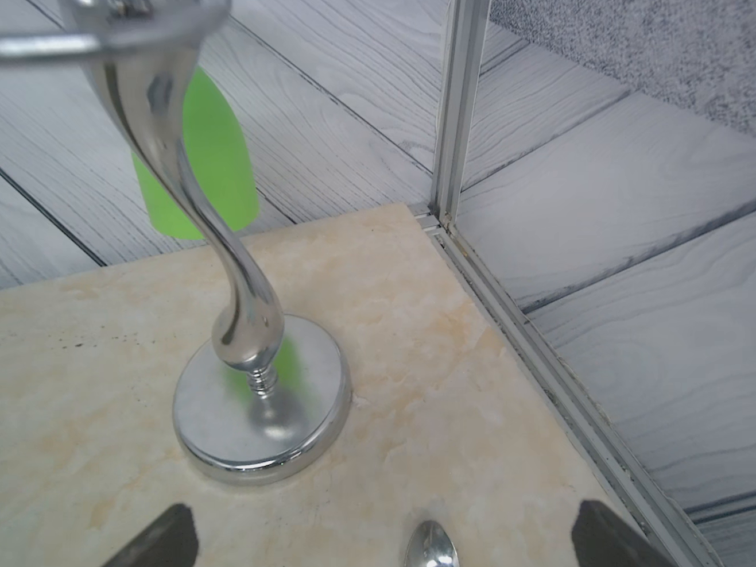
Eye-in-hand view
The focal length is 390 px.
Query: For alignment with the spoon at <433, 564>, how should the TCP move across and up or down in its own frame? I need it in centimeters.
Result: right by 2.8 centimeters / down by 17.2 centimeters
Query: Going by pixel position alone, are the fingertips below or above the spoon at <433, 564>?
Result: above
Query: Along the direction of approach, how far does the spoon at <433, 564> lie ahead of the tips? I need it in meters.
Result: 0.085 meters
